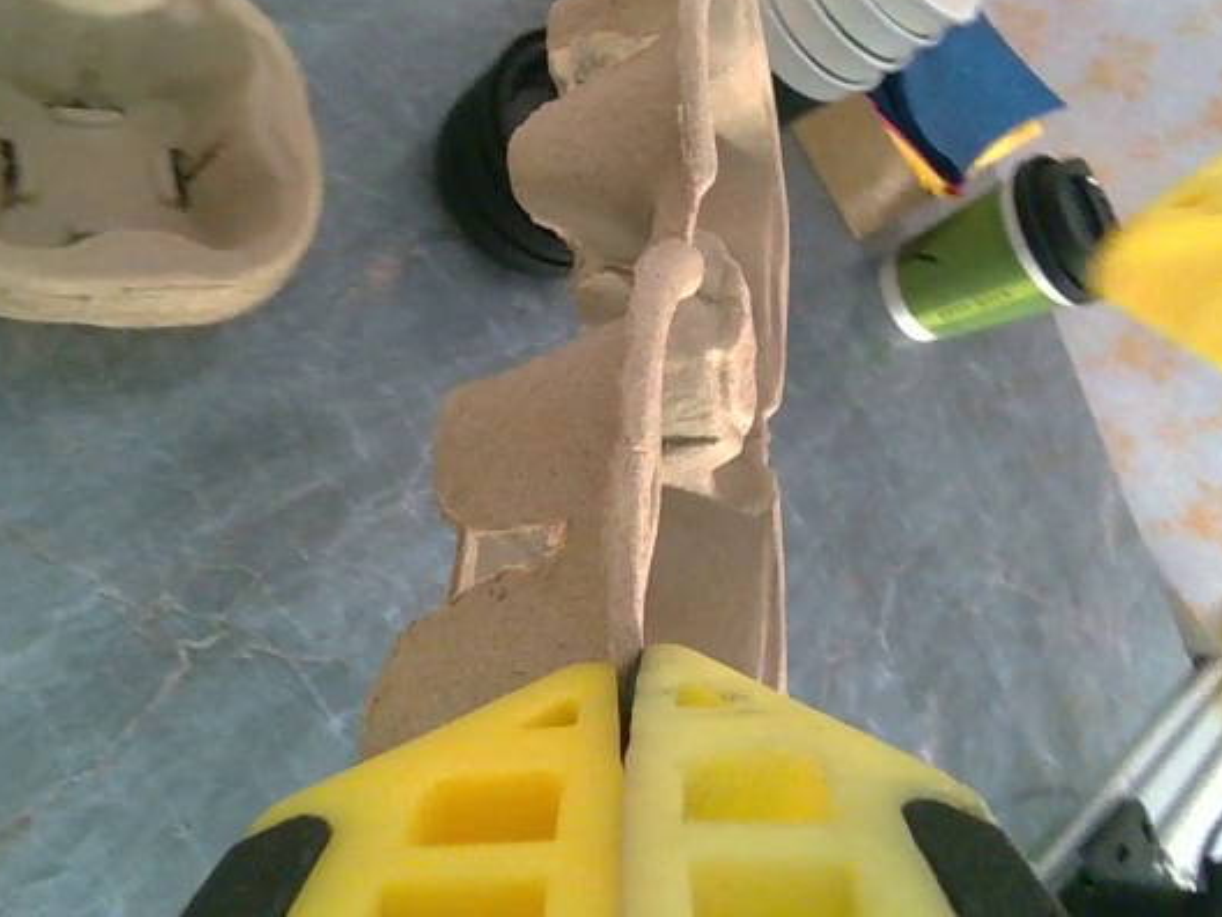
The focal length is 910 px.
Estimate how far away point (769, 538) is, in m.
0.187
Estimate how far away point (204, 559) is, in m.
0.286
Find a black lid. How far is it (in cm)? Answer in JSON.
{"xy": [1065, 211], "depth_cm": 48.3}
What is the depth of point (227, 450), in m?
0.301
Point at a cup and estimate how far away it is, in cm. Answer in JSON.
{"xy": [1007, 258], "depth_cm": 49.5}
